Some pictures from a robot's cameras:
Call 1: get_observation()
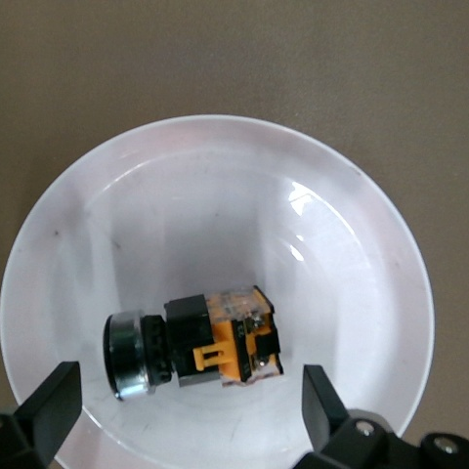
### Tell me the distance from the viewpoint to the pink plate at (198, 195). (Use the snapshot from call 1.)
About 16.8 centimetres

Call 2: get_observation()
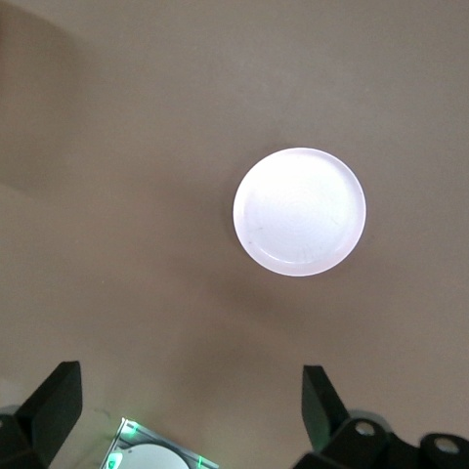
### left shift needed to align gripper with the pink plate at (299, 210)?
Nope

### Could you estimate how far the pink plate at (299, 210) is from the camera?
About 54.9 centimetres

